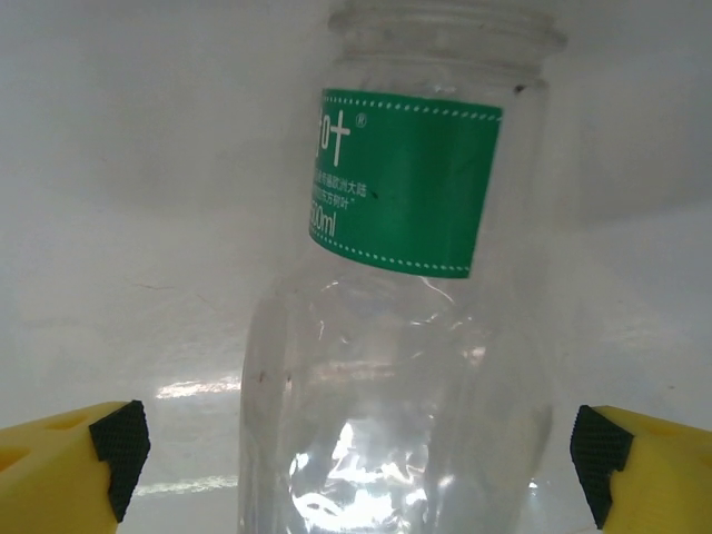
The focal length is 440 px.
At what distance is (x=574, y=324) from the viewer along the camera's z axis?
0.129m

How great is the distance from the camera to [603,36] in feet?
0.320

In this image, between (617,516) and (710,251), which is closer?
(617,516)

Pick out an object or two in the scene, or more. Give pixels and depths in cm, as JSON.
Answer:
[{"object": "green-label bottle", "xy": [388, 368], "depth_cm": 13.9}]

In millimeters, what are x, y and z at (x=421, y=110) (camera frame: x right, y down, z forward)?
(10, -23, 64)

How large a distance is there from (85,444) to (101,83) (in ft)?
0.272

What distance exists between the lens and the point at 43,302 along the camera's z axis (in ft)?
0.434

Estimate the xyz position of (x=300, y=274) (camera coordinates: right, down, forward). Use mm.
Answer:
(-15, 2, 125)

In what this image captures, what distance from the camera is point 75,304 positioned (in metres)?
0.132

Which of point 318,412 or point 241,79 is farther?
point 318,412

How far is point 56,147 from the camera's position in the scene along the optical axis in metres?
0.112

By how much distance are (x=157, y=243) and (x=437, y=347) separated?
88mm

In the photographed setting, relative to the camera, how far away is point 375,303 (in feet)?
0.423

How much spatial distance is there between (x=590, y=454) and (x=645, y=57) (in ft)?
0.289

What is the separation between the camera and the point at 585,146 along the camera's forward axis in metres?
0.108

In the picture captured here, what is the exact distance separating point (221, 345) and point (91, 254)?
0.150ft

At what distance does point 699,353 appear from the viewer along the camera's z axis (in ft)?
0.432

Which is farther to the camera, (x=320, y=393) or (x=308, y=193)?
(x=320, y=393)
